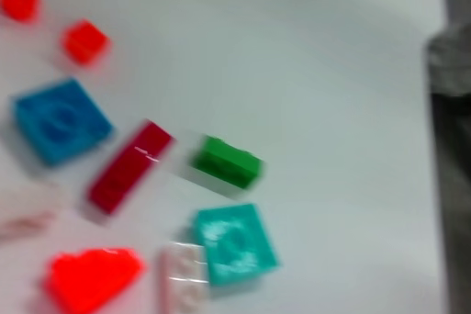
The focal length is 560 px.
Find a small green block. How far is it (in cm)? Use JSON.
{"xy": [230, 232], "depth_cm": 24.8}
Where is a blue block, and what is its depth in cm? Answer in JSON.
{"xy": [63, 124], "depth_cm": 24.5}
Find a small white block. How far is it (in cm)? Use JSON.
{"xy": [185, 285], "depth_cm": 22.5}
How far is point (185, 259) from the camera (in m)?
0.232
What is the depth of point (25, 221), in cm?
21.2
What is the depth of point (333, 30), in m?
0.385
